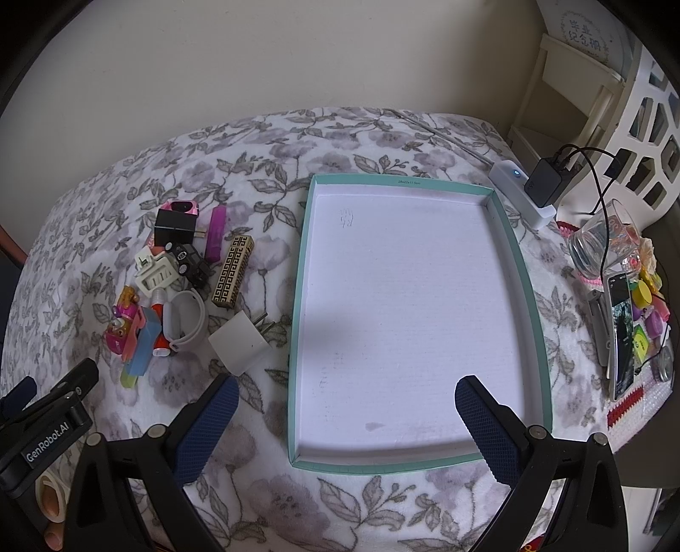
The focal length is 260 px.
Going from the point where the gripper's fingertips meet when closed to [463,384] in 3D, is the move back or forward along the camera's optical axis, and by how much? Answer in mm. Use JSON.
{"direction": "back", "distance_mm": 34}

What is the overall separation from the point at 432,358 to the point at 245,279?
0.198 meters

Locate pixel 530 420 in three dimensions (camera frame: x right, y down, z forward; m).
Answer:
(0.182, 0.119, 0.189)

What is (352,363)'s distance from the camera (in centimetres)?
21.9

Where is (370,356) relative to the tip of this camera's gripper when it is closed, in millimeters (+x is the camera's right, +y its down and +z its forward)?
(21, 13, 92)

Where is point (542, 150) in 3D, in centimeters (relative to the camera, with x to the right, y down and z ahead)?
(43.6, -32.7, 38.1)

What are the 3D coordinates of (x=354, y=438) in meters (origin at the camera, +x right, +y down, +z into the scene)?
(0.008, 0.114, 0.193)

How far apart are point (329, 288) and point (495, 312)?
0.170m

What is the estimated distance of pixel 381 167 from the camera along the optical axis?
1.062ft

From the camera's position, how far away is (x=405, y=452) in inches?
7.36

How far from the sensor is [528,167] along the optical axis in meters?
0.396

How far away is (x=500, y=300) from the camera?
241 millimetres

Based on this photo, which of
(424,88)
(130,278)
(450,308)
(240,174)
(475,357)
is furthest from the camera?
(424,88)

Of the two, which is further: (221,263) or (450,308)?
(221,263)

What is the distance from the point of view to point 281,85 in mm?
362

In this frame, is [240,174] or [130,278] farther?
[240,174]

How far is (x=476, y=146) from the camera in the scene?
1.189 ft

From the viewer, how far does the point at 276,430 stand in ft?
0.647

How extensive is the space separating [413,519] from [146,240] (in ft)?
1.376

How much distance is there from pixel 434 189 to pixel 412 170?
0.195 feet

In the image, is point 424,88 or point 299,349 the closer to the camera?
point 299,349

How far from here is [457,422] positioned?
0.195 m

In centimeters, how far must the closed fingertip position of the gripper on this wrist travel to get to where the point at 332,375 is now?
9.1

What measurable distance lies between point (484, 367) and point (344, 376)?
5.17 inches

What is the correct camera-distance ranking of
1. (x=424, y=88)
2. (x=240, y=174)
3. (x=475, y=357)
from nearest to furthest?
(x=475, y=357) → (x=240, y=174) → (x=424, y=88)

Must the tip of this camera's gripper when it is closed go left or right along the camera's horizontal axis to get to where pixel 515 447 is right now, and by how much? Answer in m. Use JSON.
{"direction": "right", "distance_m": 0.050}

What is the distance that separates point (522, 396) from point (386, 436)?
14.2cm
